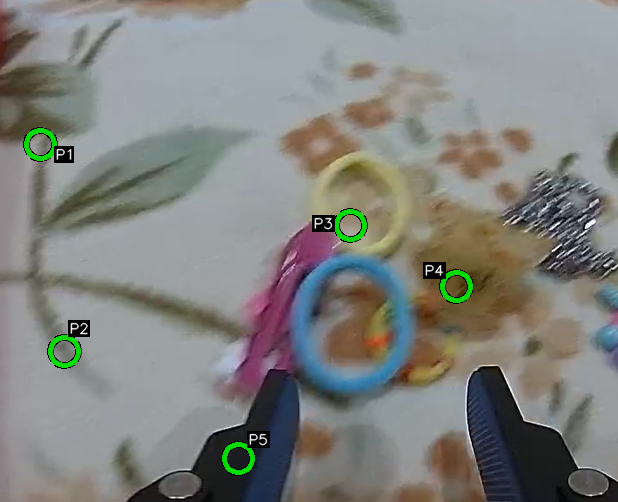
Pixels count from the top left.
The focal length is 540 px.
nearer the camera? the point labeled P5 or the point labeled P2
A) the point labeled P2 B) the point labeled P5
B)
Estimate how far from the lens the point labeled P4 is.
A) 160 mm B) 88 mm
A)
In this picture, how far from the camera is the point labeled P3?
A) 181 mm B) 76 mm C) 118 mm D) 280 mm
A)
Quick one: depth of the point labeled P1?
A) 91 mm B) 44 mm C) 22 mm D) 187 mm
D)
